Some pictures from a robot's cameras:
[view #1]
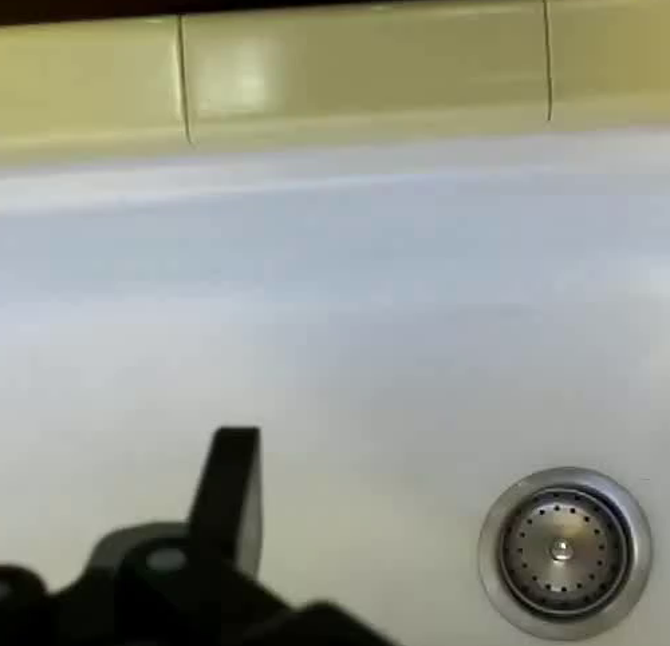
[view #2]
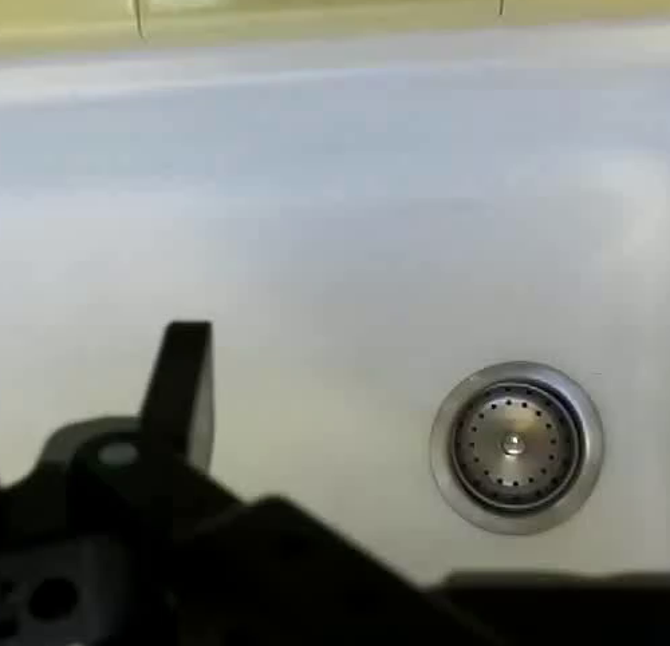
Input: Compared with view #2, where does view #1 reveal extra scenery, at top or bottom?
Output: top
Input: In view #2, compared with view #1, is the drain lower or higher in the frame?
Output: higher
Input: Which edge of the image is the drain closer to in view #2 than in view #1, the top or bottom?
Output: top
